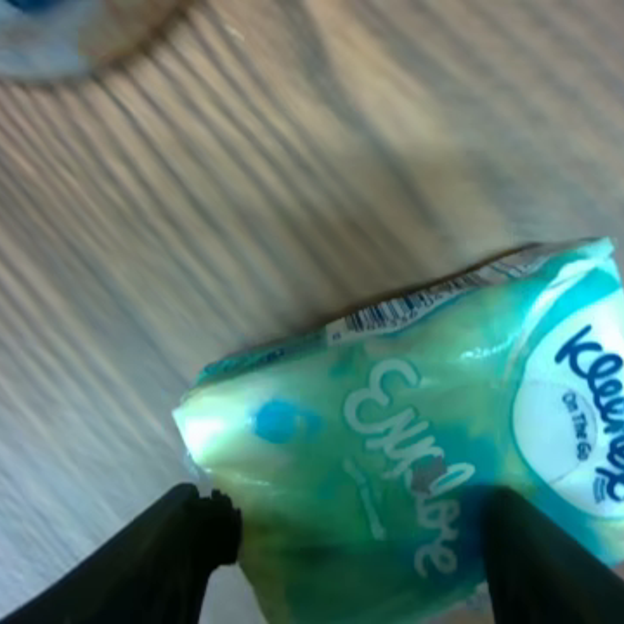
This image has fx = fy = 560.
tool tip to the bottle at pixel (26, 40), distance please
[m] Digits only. 0.094
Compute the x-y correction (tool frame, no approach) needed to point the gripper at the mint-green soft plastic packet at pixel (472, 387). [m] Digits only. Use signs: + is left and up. [-0.020, +0.022]
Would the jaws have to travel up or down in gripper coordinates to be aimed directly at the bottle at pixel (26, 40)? up
